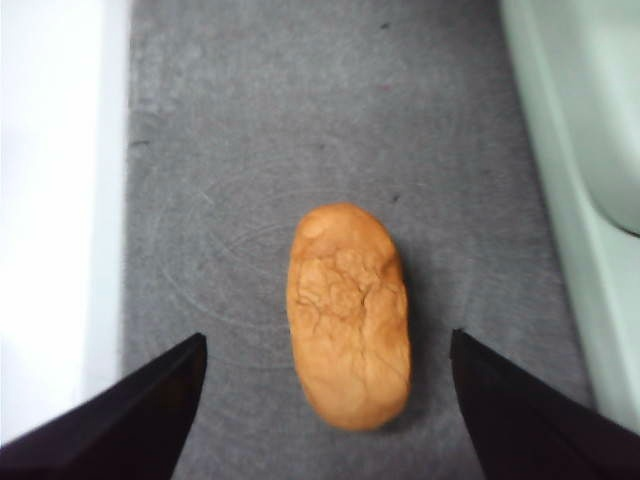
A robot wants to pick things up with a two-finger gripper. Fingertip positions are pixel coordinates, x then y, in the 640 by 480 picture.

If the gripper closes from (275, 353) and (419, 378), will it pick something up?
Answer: Yes

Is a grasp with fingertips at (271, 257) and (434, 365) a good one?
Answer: Yes

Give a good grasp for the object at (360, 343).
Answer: [[269, 318], [423, 313]]

